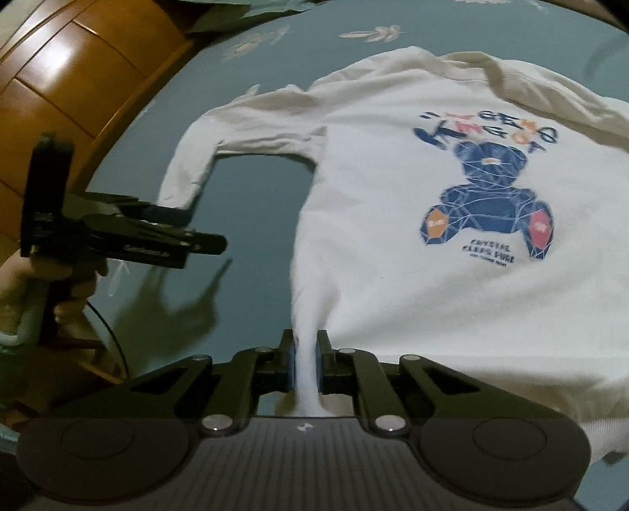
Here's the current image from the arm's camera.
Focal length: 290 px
The scene depth at the sweatshirt located at <413, 295> is 6.9 inches.
The point at <530, 377> appears at a camera distance of 4.6 inches.
From the viewpoint of this photo, the point at <399, 252> is 7.5 inches away.
Comparing the point at <478, 290> with the point at <308, 81>, the object at greater depth is the point at <308, 81>.
The depth of the point at <414, 65> is 10.7 inches.
The range from the camera to the point at <409, 316> is 6.7 inches.
In camera coordinates, the point at <280, 357> has a depth of 3.9 inches.
